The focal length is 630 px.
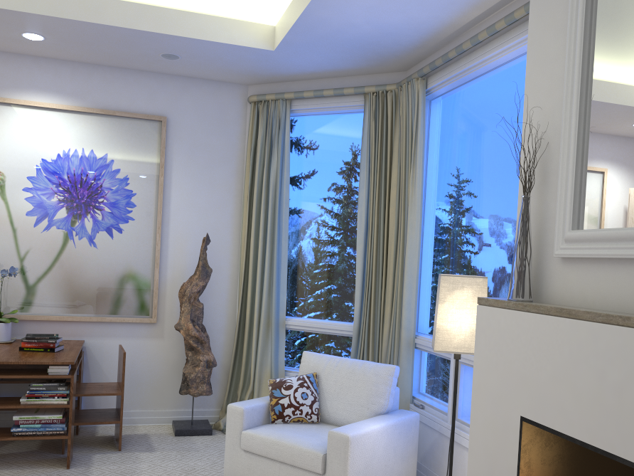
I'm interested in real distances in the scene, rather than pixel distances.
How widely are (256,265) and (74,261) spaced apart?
49.3 inches

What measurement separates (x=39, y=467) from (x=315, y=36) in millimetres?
2868

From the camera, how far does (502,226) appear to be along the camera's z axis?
123 inches

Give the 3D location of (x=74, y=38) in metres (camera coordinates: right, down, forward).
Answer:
(-1.47, -1.21, 3.90)

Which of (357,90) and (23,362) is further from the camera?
(357,90)

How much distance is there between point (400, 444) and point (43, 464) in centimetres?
202

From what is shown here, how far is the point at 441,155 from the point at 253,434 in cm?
193

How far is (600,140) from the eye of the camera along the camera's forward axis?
1837 millimetres

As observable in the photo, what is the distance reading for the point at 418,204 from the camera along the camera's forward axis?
3.80m

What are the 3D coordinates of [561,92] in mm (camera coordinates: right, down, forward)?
(780, -462, 2040)

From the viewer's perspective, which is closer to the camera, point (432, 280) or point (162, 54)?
point (432, 280)

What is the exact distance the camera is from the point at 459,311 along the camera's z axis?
100 inches

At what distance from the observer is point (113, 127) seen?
4420 mm

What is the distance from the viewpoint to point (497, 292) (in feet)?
10.2

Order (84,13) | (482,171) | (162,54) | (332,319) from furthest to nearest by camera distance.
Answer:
1. (332,319)
2. (162,54)
3. (84,13)
4. (482,171)

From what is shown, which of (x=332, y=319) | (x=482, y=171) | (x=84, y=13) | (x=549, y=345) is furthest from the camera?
(x=332, y=319)

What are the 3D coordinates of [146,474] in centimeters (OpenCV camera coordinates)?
(-94, 131, 342)

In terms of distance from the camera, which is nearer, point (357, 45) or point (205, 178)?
point (357, 45)

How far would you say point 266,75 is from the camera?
445 cm

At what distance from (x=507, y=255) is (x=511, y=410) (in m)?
1.20

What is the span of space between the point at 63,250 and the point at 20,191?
478 mm

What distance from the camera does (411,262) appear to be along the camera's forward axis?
12.5ft

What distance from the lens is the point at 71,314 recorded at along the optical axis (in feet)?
14.1
